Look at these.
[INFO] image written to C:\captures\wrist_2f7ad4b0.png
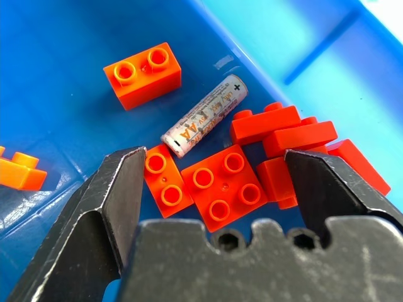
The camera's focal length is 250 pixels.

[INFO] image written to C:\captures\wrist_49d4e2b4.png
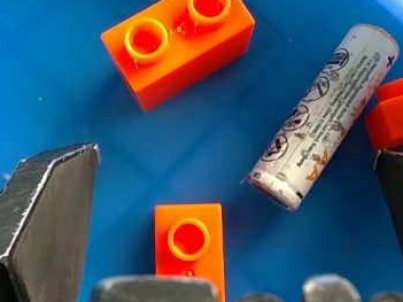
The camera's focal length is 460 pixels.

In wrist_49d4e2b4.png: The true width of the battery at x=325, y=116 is 13 millimetres.
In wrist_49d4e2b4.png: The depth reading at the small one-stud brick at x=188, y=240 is 99 millimetres.
